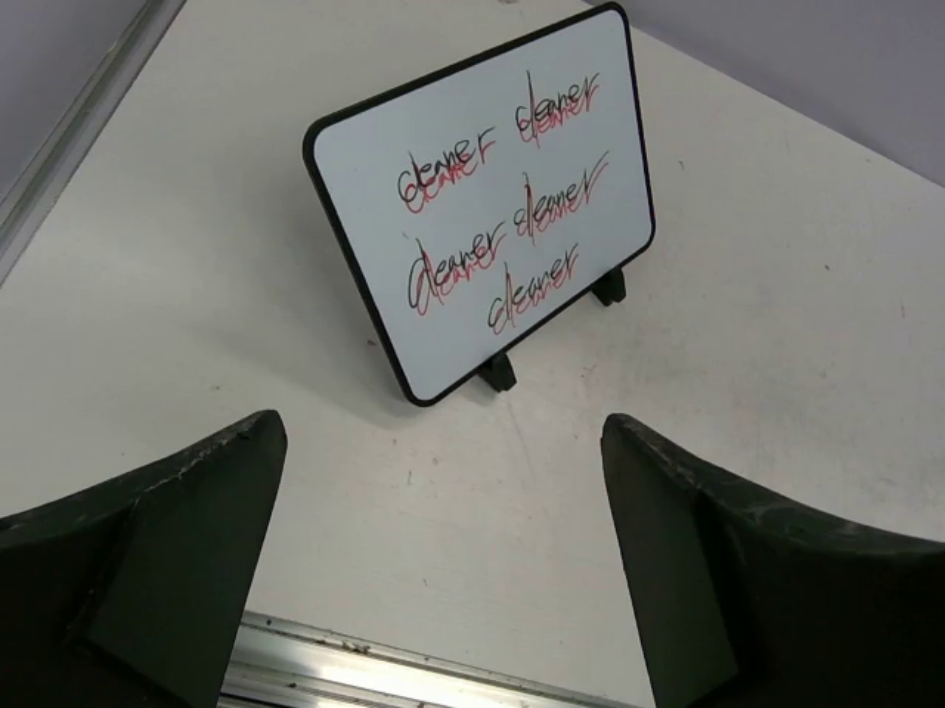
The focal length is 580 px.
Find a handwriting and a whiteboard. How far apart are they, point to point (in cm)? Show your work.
Handwriting: pixel (421, 183), depth ≈ 38.3 cm
Whiteboard: pixel (483, 188), depth ≈ 41.4 cm
Gap in the image plane ≈ 4.3 cm
Depth gap = 41.4 - 38.3 = 3.1 cm
Distance = √(gap in the image plane² + depth gap²) = √(4.3² + 3.1²) = 5.3 cm
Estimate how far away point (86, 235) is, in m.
0.422
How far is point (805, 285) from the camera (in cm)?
63.3
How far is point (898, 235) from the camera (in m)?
0.709
